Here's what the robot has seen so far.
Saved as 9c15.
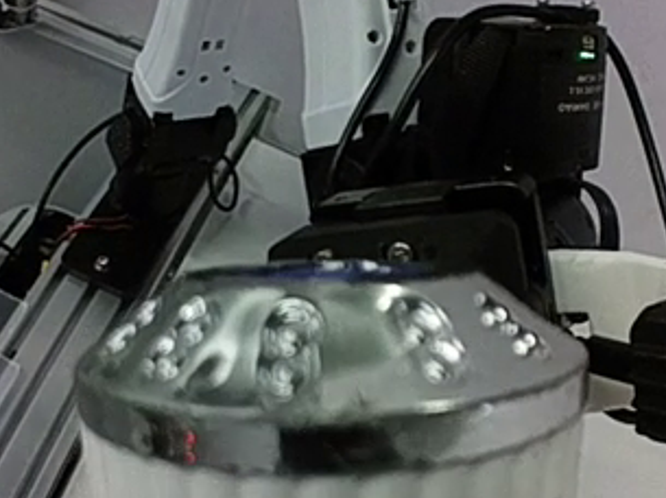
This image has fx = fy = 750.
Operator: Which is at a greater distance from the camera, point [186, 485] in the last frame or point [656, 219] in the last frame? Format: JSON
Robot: {"estimate": "point [656, 219] in the last frame"}
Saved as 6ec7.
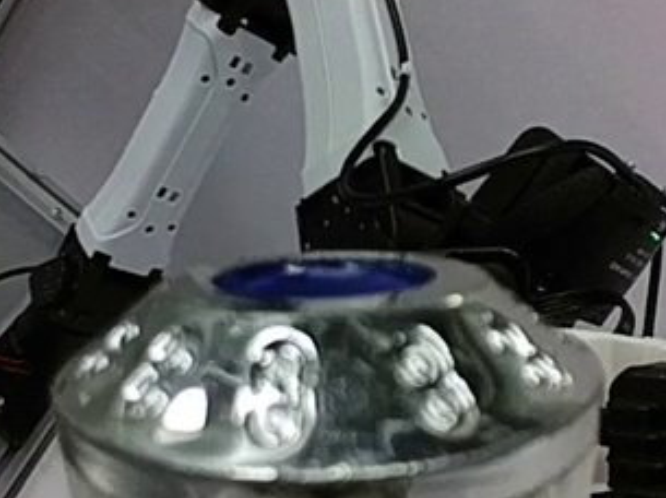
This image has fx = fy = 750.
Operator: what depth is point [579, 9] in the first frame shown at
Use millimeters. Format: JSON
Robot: {"estimate_mm": 241}
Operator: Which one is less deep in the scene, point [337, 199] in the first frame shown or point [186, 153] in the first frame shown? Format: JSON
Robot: {"estimate": "point [337, 199] in the first frame shown"}
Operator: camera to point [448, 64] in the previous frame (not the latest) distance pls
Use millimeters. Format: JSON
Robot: {"estimate_mm": 256}
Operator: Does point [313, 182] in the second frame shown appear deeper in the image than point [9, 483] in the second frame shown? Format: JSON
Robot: {"estimate": false}
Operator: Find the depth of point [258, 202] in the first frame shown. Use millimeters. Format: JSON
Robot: {"estimate_mm": 730}
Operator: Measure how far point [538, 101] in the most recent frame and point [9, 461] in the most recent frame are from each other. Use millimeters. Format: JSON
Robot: {"estimate_mm": 550}
